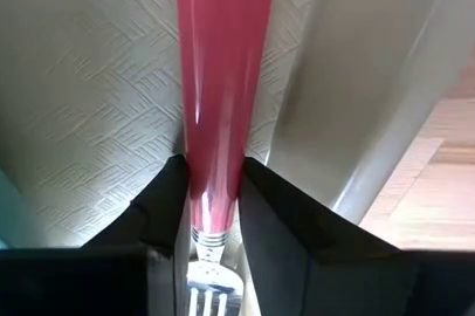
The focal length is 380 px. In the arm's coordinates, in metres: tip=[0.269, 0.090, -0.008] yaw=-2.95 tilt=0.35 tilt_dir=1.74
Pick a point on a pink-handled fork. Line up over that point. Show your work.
Pink-handled fork: at (224, 38)
Spot straight below the gripper: (223, 176)
Offset right in the image ≈ -0.001 m
Offset up in the image ≈ 0.045 m
Image right, in the arm's axes = (cos(yaw), sin(yaw)) = (cos(-2.95), sin(-2.95)) = (-0.982, -0.190)
Image up, in the arm's axes = (-sin(yaw), cos(yaw)) = (0.190, -0.982)
Move = offset right × image right + offset up × image up = -0.001 × (-0.982, -0.190) + 0.045 × (0.190, -0.982) = (0.010, -0.044) m
New position = tip + move = (0.269, 0.090) + (0.010, -0.044) = (0.279, 0.046) m
Length of the move = √(0.010² + (-0.044)²) = 0.045 m
Lined up before the move (within 0.02 m)? 0.045 ≥ 0.02, so no
